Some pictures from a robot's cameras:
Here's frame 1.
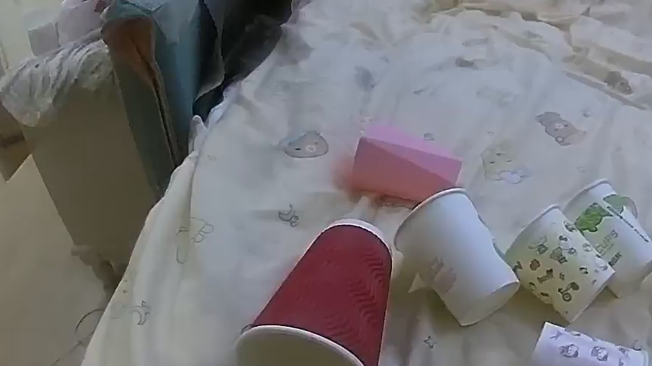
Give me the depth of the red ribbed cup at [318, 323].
approximately 24.0 cm
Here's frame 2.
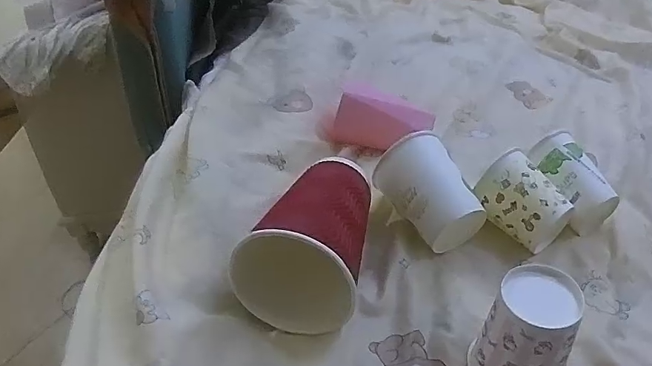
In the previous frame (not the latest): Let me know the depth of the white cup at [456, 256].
approximately 31.0 cm
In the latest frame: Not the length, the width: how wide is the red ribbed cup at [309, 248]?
approximately 7.7 cm
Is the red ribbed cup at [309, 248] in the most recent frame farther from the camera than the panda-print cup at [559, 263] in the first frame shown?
no
